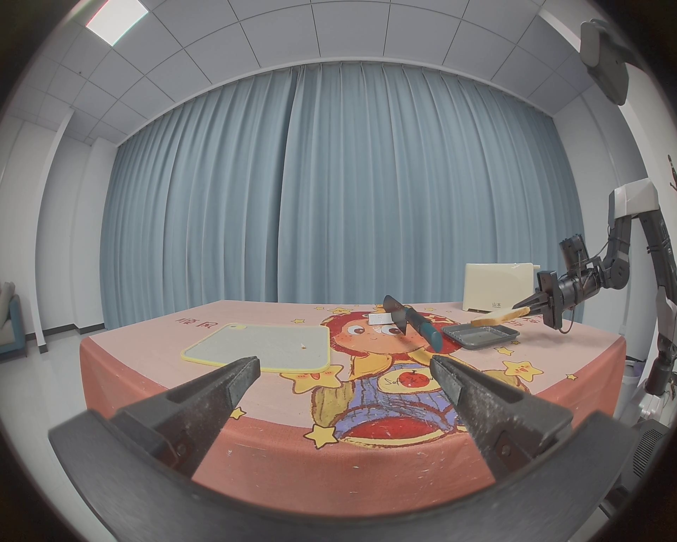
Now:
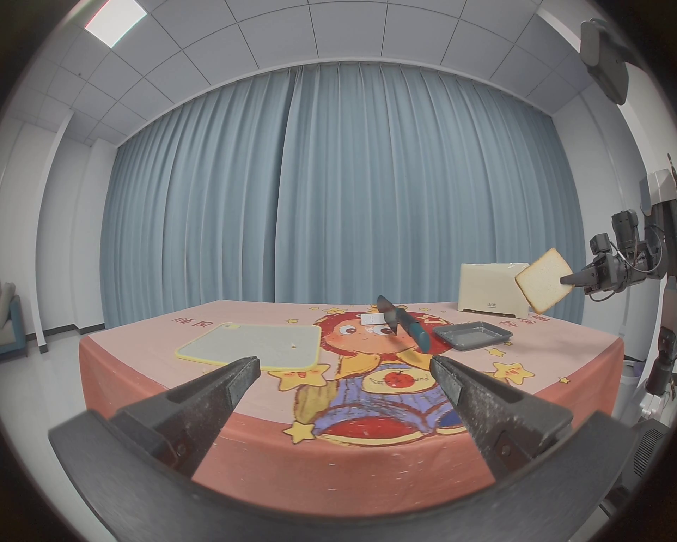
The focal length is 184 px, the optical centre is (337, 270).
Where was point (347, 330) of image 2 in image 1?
[355, 330]
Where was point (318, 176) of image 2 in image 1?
[321, 176]
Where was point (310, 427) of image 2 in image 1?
[331, 430]
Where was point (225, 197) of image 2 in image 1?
[227, 196]
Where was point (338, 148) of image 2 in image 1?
[341, 148]
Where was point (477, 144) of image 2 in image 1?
[479, 145]
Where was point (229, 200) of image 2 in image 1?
[230, 200]
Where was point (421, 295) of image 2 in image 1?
[424, 295]
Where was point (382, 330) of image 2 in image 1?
[390, 330]
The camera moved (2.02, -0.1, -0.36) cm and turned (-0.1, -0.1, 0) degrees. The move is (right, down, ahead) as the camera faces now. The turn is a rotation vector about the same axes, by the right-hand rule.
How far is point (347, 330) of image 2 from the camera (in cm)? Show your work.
In image 1: (355, 330)
Lens distortion: small
Corrected for the turn = (355, 330) rotated by (0.1, 0.1, 0) degrees = (355, 330)
Shift in x = 355 - 347 = 8 px, too small to triangulate
Depth by eye ≈ 41.4 cm
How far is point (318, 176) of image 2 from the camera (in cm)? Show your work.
In image 1: (321, 176)
Lens distortion: too large to triangulate
Depth by eye ≈ 117.5 cm
